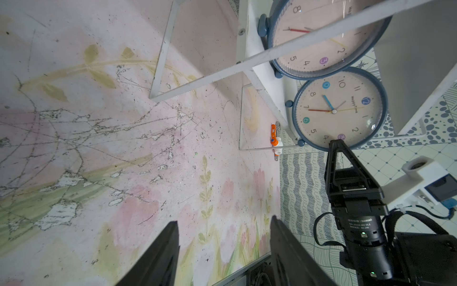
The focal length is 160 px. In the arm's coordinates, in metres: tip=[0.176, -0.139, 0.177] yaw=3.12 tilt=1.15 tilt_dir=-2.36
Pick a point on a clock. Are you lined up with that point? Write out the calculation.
Clock: pixel (338, 105)
Where the gripper would land, going straight down: (104, 207)
Gap right in the image ~ 0.206 m
Gap up in the image ~ 0.134 m
Image right, in the arm's axes = (cos(yaw), sin(yaw)) = (cos(3.12), sin(3.12)) = (-1.000, 0.022)
Image up, in the arm's axes = (-sin(yaw), cos(yaw)) = (-0.022, -1.000)
Move = gap right * image right + gap up * image up = 0.206 * (-1.000, 0.022) + 0.134 * (-0.022, -1.000) = (-0.209, -0.129) m
Goal = tip + move = (0.176, -0.139) + (-0.209, -0.129) = (-0.033, -0.268) m
Length of the move = sqrt((-0.209)**2 + (-0.129)**2) = 0.246 m
Lined up (within 0.02 m)? 0.246 >= 0.02, so no
